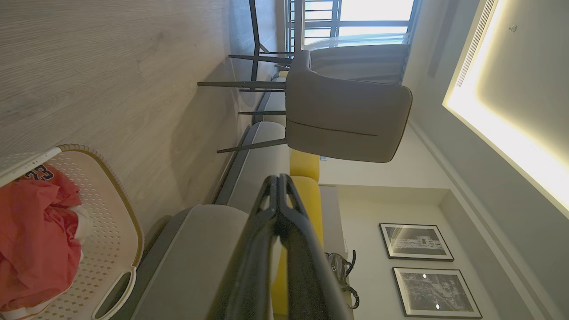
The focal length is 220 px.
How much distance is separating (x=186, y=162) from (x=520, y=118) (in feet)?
8.85

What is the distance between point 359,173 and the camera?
276.6 centimetres

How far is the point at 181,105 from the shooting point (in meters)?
0.87

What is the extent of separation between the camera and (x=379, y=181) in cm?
265.7

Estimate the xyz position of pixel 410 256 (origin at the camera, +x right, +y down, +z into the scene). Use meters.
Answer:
(1.291, 1.067, 2.148)

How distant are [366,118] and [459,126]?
2482 millimetres

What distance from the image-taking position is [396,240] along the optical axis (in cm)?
230.6

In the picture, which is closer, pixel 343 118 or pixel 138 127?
pixel 138 127

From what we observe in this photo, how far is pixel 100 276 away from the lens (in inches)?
16.29

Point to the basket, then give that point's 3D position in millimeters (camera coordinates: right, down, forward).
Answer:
(118, 231), at (-354, 174, 454)

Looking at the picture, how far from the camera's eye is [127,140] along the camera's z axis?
1.998 ft

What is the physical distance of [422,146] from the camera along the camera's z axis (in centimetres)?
312.1

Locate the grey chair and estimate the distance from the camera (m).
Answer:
(346, 115), 0.949 m

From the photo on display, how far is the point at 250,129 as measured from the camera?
5.885 feet

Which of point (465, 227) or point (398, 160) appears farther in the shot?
point (398, 160)

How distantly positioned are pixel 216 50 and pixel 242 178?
734 millimetres

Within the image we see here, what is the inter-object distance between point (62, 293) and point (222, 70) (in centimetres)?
115.9

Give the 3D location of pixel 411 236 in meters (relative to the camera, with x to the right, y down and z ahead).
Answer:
(1.399, 0.926, 2.312)

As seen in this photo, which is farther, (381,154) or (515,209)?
(515,209)
